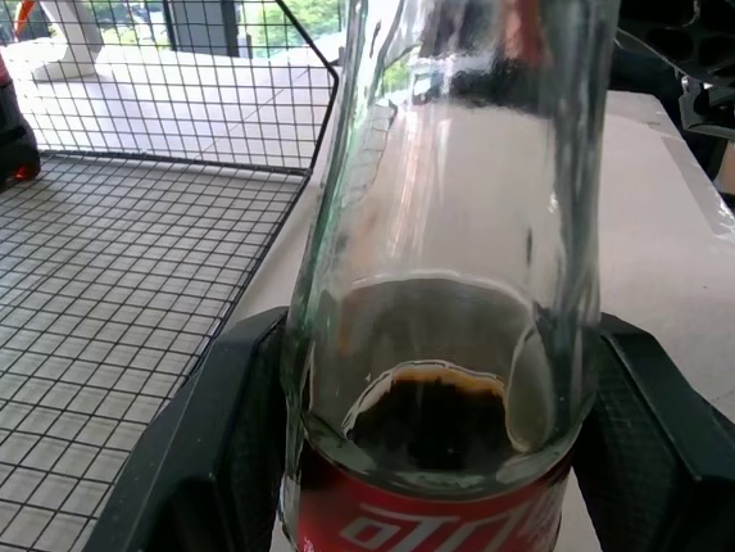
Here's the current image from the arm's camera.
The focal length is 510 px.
camera to pixel (722, 340) distance pls
Answer in centimetres.
Answer: Relative to the camera, pixel (722, 340) sits at a depth of 22.1 cm.
camera to pixel (216, 290) distance pls
Answer in centimetres.
Answer: Relative to the camera, pixel (216, 290) sits at a depth of 24.1 cm.
Which one is closer up, pixel (26, 494) or pixel (729, 339)?
Answer: Depth-wise, of pixel (26, 494) and pixel (729, 339), the nearer is pixel (26, 494).
Tell me if pixel (665, 23) is beyond 12 cm from the camera.
Answer: Nope.
Need to know if pixel (266, 168) is further from the camera than pixel (173, 338).
Answer: Yep.
